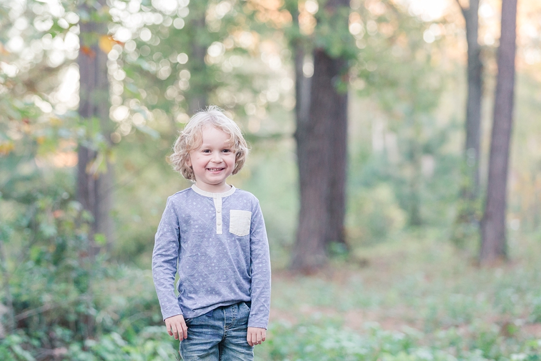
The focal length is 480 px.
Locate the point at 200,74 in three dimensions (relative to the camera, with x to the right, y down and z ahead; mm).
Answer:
(-1587, -2390, 10742)

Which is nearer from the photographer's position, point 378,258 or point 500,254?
point 500,254

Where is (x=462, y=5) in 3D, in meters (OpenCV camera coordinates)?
(5.40, -4.90, 13.38)

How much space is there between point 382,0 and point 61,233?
30.3ft

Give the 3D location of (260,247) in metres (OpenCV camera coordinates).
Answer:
(-0.05, 0.33, 2.32)

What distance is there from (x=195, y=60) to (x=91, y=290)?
780cm

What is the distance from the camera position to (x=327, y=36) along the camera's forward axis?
29.5ft

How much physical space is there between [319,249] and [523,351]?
6.39 metres

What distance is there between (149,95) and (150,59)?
1.06 m

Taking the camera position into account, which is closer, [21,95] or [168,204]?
[168,204]

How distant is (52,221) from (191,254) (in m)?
2.37

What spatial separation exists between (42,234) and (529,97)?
20.1 metres

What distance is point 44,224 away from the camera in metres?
3.95

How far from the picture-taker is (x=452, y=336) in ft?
16.8

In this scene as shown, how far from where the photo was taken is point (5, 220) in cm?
420

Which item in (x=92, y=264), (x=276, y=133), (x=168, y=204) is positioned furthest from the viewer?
(x=276, y=133)

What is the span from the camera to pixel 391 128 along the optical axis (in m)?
11.5

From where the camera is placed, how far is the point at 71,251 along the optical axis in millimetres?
4301

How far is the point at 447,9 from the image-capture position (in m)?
15.5

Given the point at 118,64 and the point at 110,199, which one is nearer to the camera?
the point at 118,64

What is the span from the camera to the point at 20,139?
7383 millimetres

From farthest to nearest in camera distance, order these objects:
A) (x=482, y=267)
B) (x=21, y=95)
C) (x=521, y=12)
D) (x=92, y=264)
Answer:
(x=521, y=12) → (x=482, y=267) → (x=21, y=95) → (x=92, y=264)

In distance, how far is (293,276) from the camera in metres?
10.3
